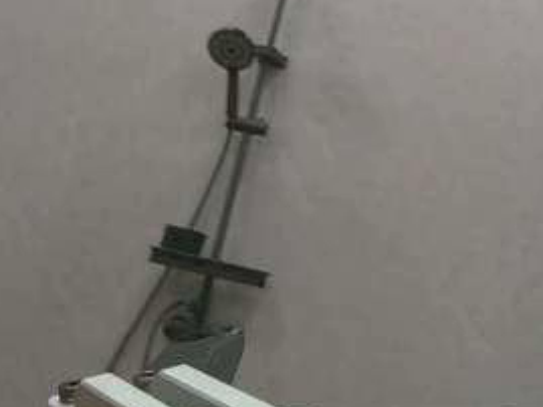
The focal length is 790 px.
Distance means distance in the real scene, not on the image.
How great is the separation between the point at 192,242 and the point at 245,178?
221mm

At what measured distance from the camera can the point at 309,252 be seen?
2023 millimetres

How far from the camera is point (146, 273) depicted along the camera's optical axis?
212.5 cm

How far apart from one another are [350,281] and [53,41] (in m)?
1.070

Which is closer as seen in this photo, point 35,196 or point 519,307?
point 519,307

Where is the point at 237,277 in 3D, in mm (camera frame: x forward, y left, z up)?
(1959, 76, -176)

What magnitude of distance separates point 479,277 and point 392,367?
1.005ft

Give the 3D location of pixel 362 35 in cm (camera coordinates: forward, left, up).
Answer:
(206.6, -24.1, 44.5)

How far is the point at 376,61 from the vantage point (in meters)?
2.047

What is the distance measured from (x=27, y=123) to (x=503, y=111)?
128.7cm

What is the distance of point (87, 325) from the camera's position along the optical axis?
214.6 centimetres

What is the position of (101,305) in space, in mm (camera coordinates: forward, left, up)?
(2145, 426, -260)

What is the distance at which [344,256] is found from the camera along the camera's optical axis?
1.999 metres

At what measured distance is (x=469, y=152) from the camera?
76.90 inches

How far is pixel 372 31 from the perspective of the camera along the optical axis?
2.061 metres

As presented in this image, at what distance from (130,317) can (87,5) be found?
0.875 metres

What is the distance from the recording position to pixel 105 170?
7.205 feet

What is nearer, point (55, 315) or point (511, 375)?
point (511, 375)

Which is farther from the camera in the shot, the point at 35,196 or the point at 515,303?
the point at 35,196

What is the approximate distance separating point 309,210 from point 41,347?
78.0cm

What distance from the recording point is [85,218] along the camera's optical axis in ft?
7.186
